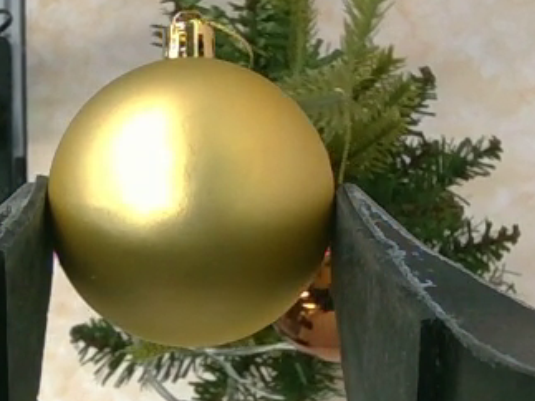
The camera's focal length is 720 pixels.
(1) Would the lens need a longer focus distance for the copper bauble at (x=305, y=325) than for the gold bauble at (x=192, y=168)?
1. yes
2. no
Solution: 1
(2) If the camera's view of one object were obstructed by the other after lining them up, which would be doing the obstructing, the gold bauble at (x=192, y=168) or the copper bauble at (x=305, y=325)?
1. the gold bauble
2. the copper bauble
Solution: 1
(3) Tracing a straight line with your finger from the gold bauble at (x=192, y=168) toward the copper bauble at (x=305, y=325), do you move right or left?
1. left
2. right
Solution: 2
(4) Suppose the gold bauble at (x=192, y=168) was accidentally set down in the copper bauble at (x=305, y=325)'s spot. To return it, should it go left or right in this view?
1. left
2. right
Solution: 1
